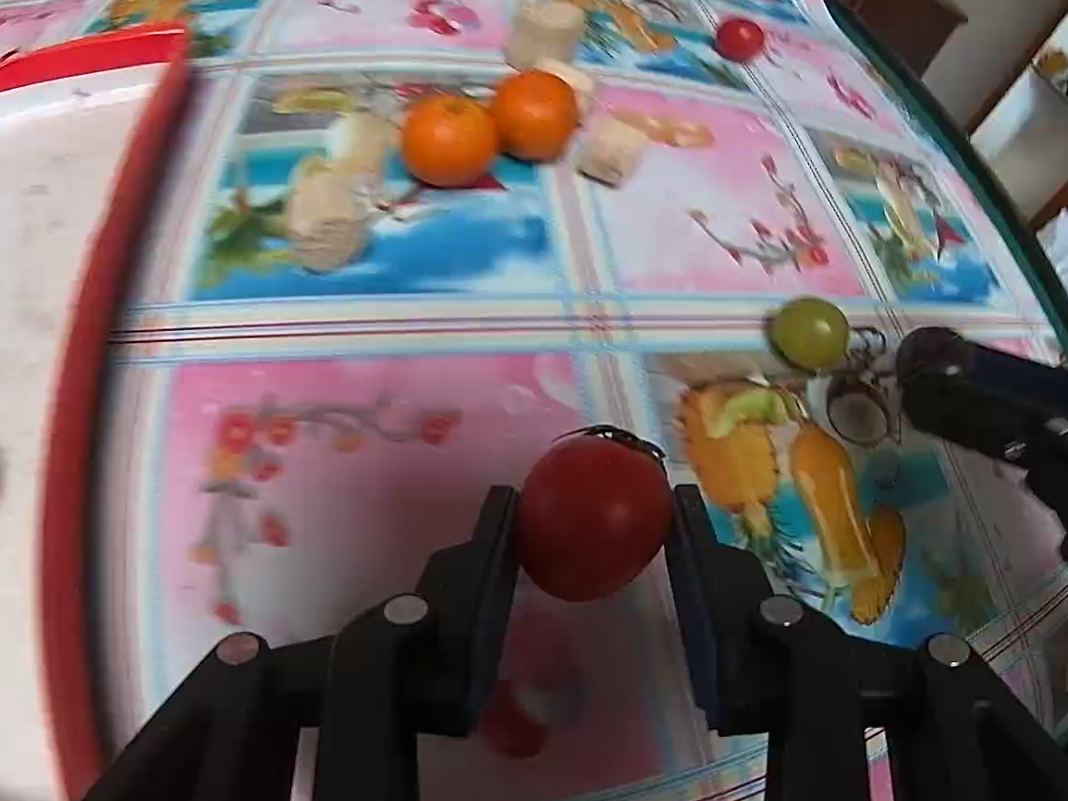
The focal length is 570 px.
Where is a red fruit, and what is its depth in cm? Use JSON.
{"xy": [595, 500], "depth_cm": 10.3}
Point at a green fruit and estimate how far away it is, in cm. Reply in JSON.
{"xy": [806, 329], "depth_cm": 18.3}
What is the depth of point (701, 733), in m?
0.121
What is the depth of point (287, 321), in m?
0.149
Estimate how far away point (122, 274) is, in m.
0.138
